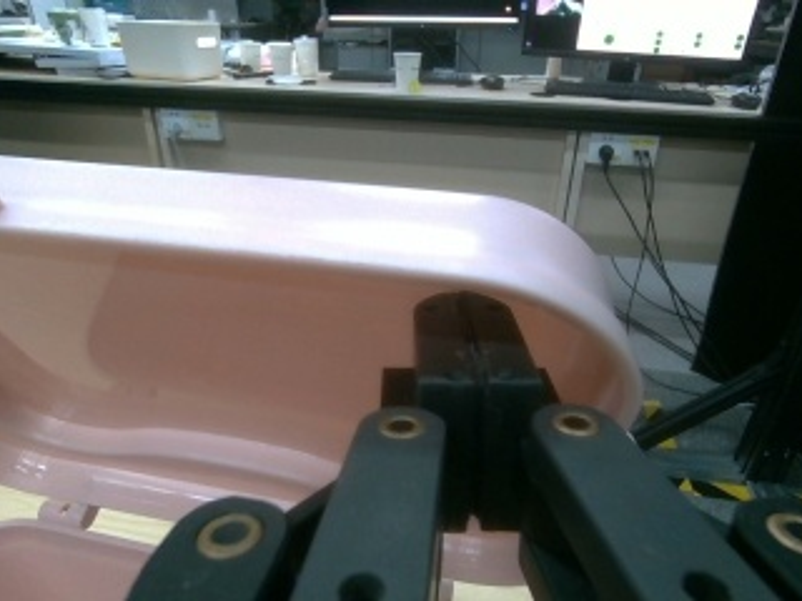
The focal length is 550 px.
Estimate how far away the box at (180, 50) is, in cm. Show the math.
Physical size ≈ 25.3 cm
Edge pixels: (124, 50), (219, 50)
Apparent size = 219 - 124 = 95 px
Depth = focal length * physical size / apparent size = 550 * 25.3 / 95 = 146.5 cm
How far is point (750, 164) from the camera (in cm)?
107.1
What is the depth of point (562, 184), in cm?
147.6
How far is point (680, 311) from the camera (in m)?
1.72
